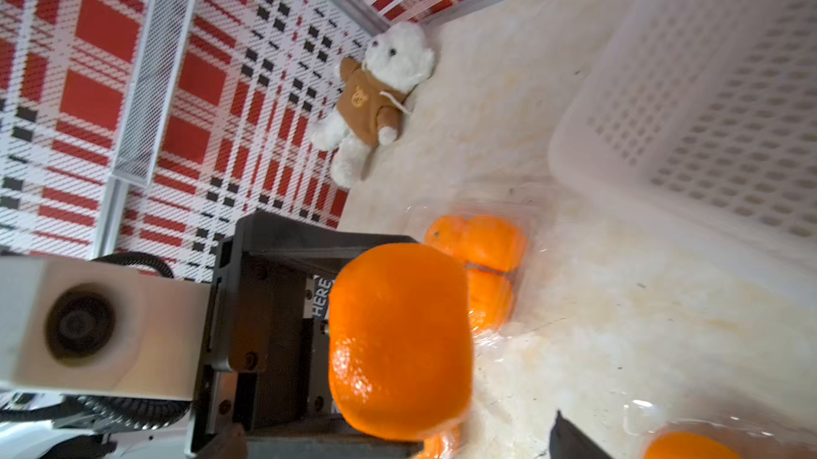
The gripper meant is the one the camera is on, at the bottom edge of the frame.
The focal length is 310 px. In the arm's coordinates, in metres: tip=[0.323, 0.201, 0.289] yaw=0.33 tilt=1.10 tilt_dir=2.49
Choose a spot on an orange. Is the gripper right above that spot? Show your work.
Orange: at (400, 347)
Spot straight below the gripper: (626, 416)
Offset right in the image ~ 0.009 m, after correcting for the viewing angle (in raw pixels, the point is left of the landing spot)
Offset up in the image ~ 0.026 m
Image right, in the arm's axes = (cos(yaw), sin(yaw)) = (cos(0.33), sin(0.33)) = (0.946, 0.324)
Image up, in the arm's axes = (-sin(yaw), cos(yaw)) = (-0.324, 0.946)
Move = offset right * image right + offset up * image up = 0.009 * (0.946, 0.324) + 0.026 * (-0.324, 0.946) = (0.000, 0.028) m
New position = tip + move = (0.323, 0.201) + (0.000, 0.028) = (0.323, 0.229) m
Length of the move = sqrt(0.000**2 + 0.028**2) = 0.028 m
Lined up (within 0.02 m)? 0.028 >= 0.02, so no
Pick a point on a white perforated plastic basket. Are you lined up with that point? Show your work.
White perforated plastic basket: at (689, 139)
Spot straight below the gripper: (626, 416)
Offset right in the image ~ 0.098 m
Offset up in the image ~ 0.216 m
Image right, in the arm's axes = (cos(yaw), sin(yaw)) = (cos(0.33), sin(0.33)) = (0.946, 0.324)
Image up, in the arm's axes = (-sin(yaw), cos(yaw)) = (-0.324, 0.946)
Move = offset right * image right + offset up * image up = 0.098 * (0.946, 0.324) + 0.216 * (-0.324, 0.946) = (0.023, 0.236) m
New position = tip + move = (0.323, 0.201) + (0.023, 0.236) = (0.346, 0.437) m
Length of the move = sqrt(0.023**2 + 0.236**2) = 0.237 m
Lined up (within 0.02 m)? 0.237 >= 0.02, so no
